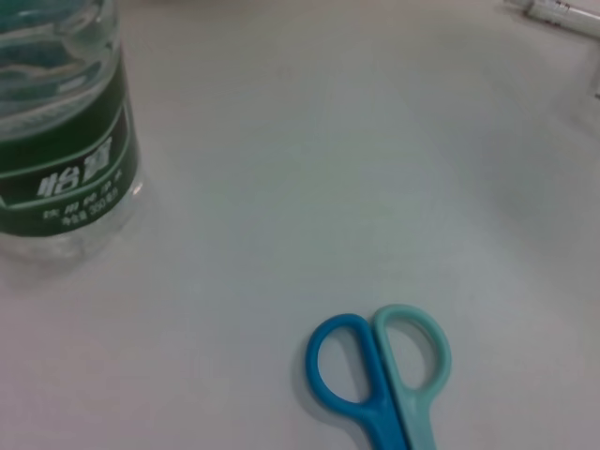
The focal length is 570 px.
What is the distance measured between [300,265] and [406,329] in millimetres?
46

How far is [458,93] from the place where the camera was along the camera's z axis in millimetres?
266

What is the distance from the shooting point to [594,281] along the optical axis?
0.765ft

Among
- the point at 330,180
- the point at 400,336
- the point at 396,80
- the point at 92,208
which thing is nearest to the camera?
the point at 92,208

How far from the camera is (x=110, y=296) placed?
7.90 inches

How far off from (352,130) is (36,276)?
0.137 metres

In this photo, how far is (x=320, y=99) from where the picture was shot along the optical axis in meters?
0.252

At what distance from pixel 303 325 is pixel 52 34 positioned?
0.125m

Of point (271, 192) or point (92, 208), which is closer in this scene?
point (92, 208)

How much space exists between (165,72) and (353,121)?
8.4 cm

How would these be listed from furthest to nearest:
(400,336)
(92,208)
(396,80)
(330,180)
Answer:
(396,80)
(330,180)
(400,336)
(92,208)

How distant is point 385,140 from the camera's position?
248mm

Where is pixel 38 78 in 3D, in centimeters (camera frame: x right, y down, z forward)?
(-5.7, -3.3, 12.9)

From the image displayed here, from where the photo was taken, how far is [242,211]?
22.2cm

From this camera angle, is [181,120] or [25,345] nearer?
[25,345]

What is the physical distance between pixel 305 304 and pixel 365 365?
3.0cm

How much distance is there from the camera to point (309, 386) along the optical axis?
0.197 metres

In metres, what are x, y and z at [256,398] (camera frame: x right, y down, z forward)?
(-0.013, 0.058, 0.193)

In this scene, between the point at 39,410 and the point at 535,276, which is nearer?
the point at 39,410

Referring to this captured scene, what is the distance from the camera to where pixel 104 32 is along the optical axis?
13.8 centimetres

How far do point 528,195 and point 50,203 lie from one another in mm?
189

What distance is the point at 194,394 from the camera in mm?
191

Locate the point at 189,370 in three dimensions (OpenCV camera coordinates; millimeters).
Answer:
(-35, 49, 194)
